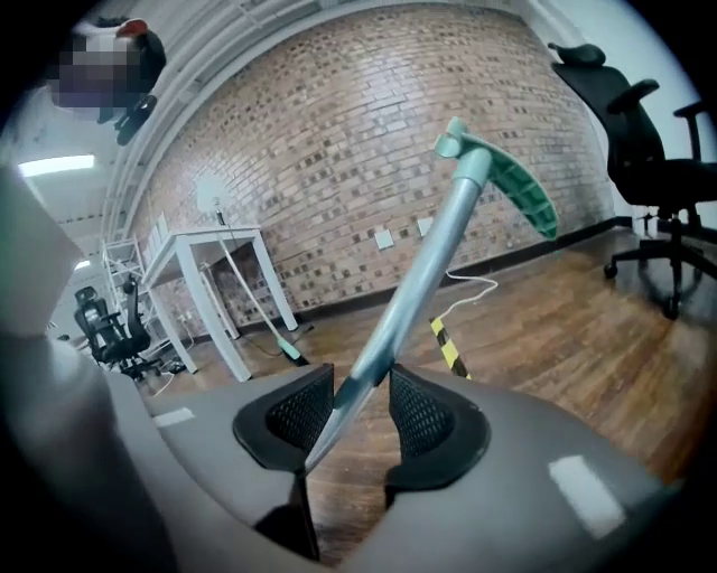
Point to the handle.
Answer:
(426,263)

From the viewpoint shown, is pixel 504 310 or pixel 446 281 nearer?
pixel 504 310

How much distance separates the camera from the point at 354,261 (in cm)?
101.4

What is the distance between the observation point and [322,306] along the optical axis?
1131mm

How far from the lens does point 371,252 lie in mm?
982

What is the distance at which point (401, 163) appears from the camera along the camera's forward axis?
2.648 ft

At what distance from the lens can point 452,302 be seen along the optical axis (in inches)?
30.30

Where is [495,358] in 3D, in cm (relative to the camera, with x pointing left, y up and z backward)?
(-38.1, -21.2, -38.0)

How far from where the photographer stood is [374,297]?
104.7 centimetres

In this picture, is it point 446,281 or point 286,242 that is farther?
point 286,242

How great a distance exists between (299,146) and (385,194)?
0.635 meters

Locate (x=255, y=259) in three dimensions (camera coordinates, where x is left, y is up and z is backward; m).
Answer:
(0.777, 0.184, -1.121)

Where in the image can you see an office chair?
[630, 137]

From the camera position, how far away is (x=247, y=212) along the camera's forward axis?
1.027 m

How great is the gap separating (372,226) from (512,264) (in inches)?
35.74

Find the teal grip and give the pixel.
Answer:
(510, 180)

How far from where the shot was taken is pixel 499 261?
855 millimetres

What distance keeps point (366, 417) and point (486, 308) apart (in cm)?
62.0

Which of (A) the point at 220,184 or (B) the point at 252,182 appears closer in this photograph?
(A) the point at 220,184

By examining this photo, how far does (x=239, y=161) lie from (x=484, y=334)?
1756 millimetres
